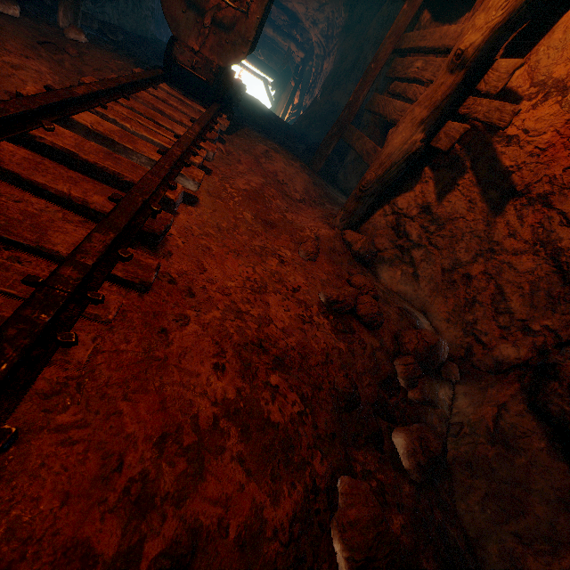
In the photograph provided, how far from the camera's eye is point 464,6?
3686 millimetres

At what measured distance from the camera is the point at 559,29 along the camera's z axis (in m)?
2.17

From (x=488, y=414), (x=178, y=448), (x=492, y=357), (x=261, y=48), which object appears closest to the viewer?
(x=178, y=448)

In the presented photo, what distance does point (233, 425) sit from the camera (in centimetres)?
103

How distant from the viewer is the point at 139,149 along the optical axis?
2025 mm

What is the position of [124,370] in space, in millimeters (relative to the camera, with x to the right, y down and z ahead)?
(-529, 283, 938)

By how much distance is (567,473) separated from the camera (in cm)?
135

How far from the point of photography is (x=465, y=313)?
7.79 ft

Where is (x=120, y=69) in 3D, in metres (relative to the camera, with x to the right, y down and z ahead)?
(-2.11, -2.78, 3.66)

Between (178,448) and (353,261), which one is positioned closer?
(178,448)

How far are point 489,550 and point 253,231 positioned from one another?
246 centimetres

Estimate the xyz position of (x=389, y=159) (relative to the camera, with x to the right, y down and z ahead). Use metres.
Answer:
(1.03, -1.23, 2.80)

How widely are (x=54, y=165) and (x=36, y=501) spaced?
4.93ft

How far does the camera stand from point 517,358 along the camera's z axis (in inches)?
76.0

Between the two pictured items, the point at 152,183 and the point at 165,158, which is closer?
the point at 152,183

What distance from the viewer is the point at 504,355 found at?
2004 mm

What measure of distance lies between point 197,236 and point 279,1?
1301cm

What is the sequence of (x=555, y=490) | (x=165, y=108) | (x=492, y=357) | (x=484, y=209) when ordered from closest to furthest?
(x=555, y=490) → (x=492, y=357) → (x=484, y=209) → (x=165, y=108)

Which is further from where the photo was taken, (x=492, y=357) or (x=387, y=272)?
(x=387, y=272)

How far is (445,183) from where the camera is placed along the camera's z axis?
272 cm

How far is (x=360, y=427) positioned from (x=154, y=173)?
1.89 metres

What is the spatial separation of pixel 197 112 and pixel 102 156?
2062 millimetres

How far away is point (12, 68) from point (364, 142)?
375cm
